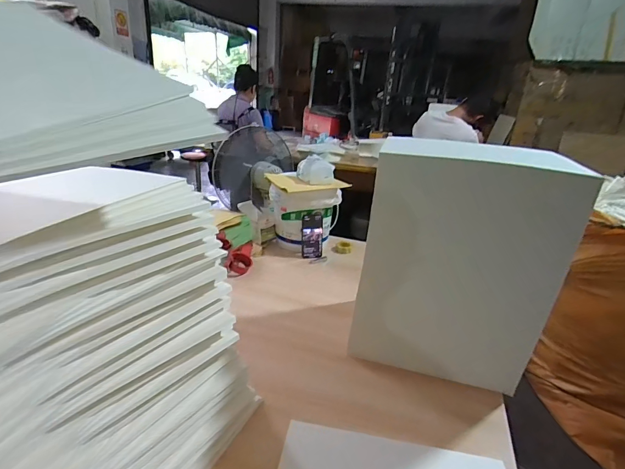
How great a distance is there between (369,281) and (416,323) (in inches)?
5.56

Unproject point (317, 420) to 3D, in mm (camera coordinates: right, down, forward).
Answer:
(9, 351, 681)

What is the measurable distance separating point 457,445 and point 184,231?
0.625m

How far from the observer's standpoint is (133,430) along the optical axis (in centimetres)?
48.1

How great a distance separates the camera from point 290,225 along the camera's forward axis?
51.52 inches

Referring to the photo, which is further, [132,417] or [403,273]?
[403,273]

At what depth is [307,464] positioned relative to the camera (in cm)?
57.3

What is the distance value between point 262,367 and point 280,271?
418mm

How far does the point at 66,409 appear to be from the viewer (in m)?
0.396

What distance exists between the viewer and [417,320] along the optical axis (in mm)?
784

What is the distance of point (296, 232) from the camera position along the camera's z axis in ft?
4.281

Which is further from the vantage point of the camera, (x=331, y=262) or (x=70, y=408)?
(x=331, y=262)

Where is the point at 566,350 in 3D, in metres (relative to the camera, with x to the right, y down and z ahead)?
(1.369, 0.626, 1.941)

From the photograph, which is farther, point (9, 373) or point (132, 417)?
point (132, 417)

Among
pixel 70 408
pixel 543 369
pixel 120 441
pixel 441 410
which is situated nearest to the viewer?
pixel 70 408

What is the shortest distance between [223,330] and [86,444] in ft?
0.743

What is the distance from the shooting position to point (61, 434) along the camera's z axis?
0.397 m

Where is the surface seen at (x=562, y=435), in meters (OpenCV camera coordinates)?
(1.269, 1.021, 1.831)

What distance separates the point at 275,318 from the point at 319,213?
0.456 meters

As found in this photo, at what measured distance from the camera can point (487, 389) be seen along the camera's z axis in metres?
0.809

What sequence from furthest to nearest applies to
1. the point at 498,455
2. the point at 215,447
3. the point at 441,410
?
the point at 441,410, the point at 498,455, the point at 215,447

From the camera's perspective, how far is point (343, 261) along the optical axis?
4.274ft

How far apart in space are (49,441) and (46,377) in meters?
0.074
